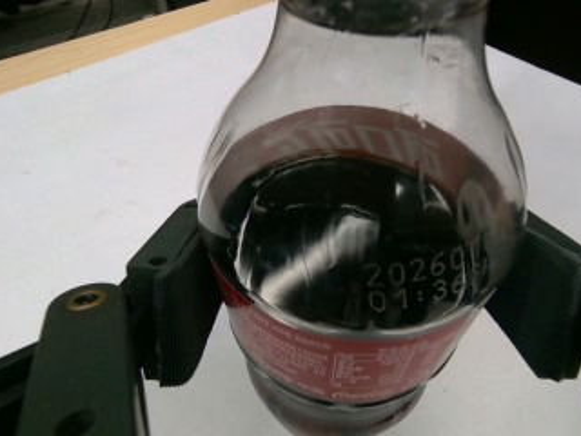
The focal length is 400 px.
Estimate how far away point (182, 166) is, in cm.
29.9
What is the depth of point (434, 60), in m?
0.06
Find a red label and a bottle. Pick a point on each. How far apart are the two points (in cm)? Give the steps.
Red label: pixel (340, 369), depth: about 7.5 cm
Bottle: pixel (364, 184), depth: about 6.6 cm
Offset across the image: about 3.5 cm
Depth offset = 7.5 - 6.6 = 0.9 cm
Straight-line distance = sqrt(offset across the image^2 + depth offset^2) = sqrt(3.5^2 + 0.9^2) = 3.6 cm
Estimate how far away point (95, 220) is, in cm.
26.1
